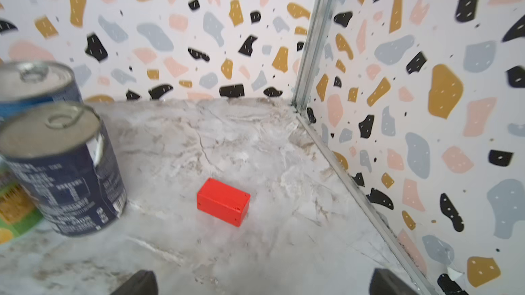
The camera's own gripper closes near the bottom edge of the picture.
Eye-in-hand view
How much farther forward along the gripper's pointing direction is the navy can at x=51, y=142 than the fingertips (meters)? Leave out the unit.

0.106

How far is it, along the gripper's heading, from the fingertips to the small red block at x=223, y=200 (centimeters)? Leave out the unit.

15.1

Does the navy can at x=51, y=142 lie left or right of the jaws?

left

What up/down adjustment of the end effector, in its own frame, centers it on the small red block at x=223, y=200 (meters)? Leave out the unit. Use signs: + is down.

0.080

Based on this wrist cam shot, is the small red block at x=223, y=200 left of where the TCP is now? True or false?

true

